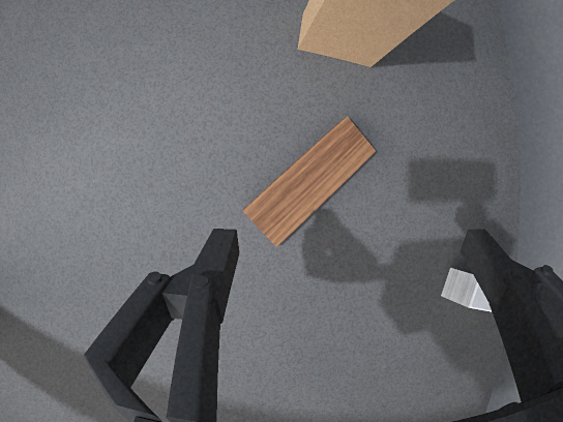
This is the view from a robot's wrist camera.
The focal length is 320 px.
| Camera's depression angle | 80 degrees |
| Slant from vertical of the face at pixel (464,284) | 0 degrees |
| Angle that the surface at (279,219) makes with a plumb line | 90 degrees |
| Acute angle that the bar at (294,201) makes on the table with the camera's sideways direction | 42 degrees |
